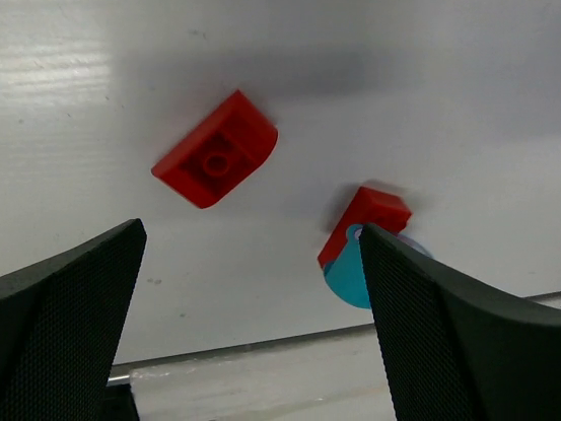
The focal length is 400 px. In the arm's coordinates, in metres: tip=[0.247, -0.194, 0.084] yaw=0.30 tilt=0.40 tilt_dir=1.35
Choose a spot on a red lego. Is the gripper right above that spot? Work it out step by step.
Red lego: at (234, 139)
Spot straight below the gripper: (232, 158)
Error right in the picture ≈ 0.001 m
Error up in the picture ≈ 0.011 m
Picture right, in the arm's axes = (cos(yaw), sin(yaw)) = (cos(0.30), sin(0.30)) = (0.955, 0.296)
Picture up, in the arm's axes = (-sin(yaw), cos(yaw)) = (-0.296, 0.955)
Move = error right · picture right + error up · picture up = 0.001 · (0.955, 0.296) + 0.011 · (-0.296, 0.955) = (-0.002, 0.011) m
New position = tip + move = (0.247, -0.194) + (-0.002, 0.011) = (0.245, -0.183) m
Length of the move = √((-0.002)² + 0.011²) = 0.011 m
Lined up (within 0.02 m)? 0.011 < 0.02, so yes
